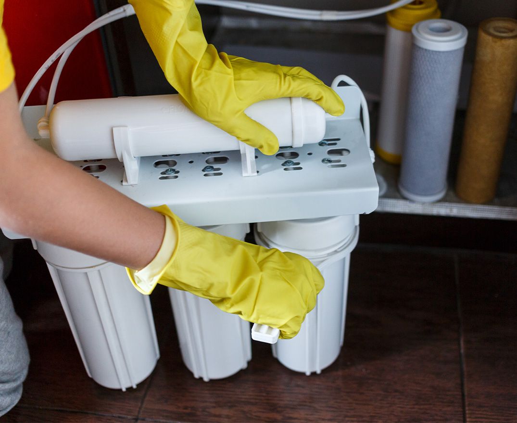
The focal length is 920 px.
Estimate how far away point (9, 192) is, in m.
0.81
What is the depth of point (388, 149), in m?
1.34
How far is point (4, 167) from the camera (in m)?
0.81
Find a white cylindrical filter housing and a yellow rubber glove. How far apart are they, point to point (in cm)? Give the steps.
White cylindrical filter housing: pixel (171, 127), depth: about 99.2 cm
Yellow rubber glove: pixel (234, 275), depth: about 97.1 cm
Gap across the image: about 17.2 cm
Depth gap = 99.2 - 97.1 = 2.1 cm
Total distance = sqrt(gap across the image^2 + depth gap^2) = sqrt(17.2^2 + 2.1^2) = 17.3 cm
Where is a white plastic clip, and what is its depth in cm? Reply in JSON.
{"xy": [126, 155], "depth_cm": 100.3}
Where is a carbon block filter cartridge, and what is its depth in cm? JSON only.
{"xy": [431, 108], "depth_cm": 117.7}
